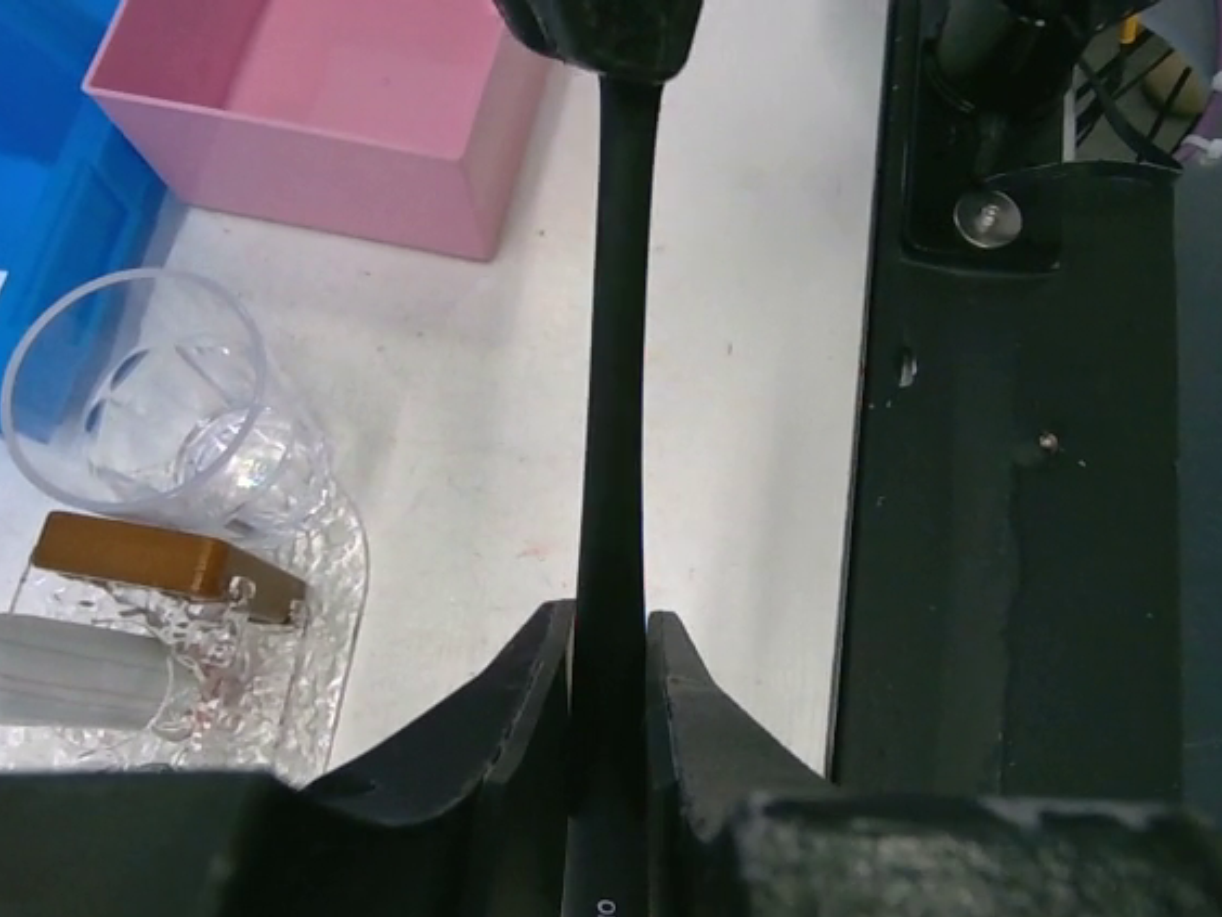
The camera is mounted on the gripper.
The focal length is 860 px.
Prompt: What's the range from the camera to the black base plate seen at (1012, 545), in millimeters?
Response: 348

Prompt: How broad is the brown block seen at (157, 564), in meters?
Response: 0.019

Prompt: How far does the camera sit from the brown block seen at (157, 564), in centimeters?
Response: 26.2

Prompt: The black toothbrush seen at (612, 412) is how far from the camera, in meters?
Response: 0.109

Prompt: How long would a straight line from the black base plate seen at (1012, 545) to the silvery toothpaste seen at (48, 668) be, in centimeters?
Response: 33.3

